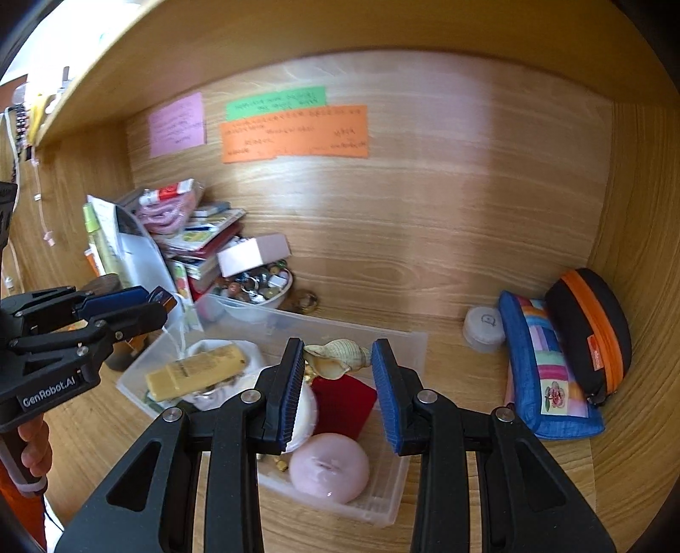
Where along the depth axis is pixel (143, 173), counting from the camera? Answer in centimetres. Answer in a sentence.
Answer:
From the viewpoint of this photo, pixel (143, 173) is 37.5 cm away.
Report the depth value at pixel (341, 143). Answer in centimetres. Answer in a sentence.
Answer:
Measured from the camera, pixel (341, 143) is 27.5 cm away.
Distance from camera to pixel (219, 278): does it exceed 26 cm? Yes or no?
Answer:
Yes
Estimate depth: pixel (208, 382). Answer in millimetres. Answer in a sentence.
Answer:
Pixel (208, 382) appears at a camera distance of 206 mm.
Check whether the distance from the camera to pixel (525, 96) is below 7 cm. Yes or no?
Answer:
No
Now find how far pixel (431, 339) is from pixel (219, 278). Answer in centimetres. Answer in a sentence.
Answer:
Going straight from pixel (219, 278) to pixel (431, 339) covers 29.9 cm.
